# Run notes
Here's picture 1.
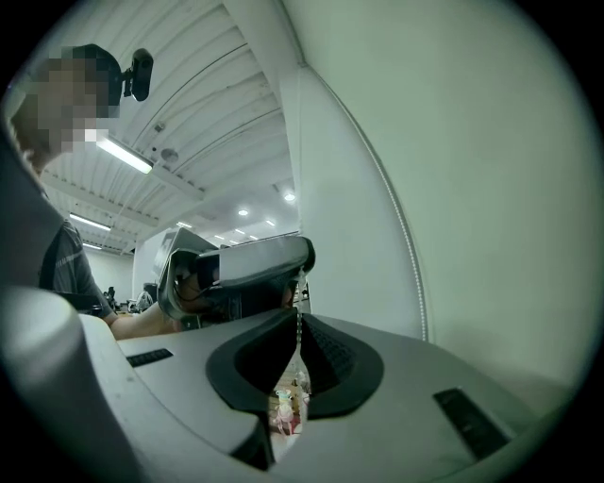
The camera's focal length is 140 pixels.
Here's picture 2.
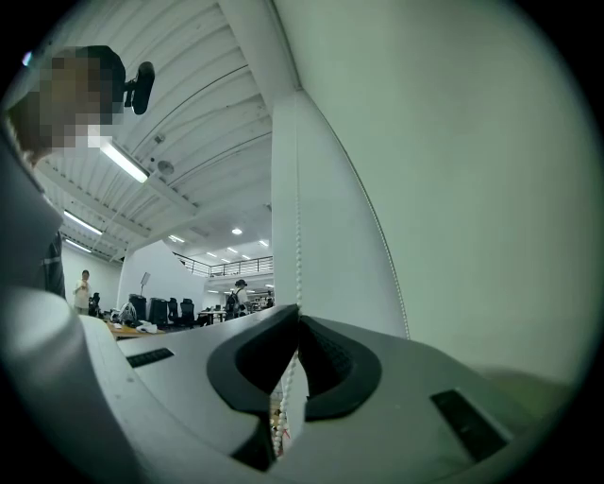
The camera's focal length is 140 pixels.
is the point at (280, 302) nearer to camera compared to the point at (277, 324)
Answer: No
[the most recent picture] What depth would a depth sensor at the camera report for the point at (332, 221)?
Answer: About 28.0 cm
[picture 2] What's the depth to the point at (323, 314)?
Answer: About 21.9 cm
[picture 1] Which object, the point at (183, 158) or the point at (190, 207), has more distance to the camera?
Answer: The point at (190, 207)
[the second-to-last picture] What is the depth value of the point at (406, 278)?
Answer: About 23.1 cm
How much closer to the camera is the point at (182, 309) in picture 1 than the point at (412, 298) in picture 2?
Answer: 7.2 cm
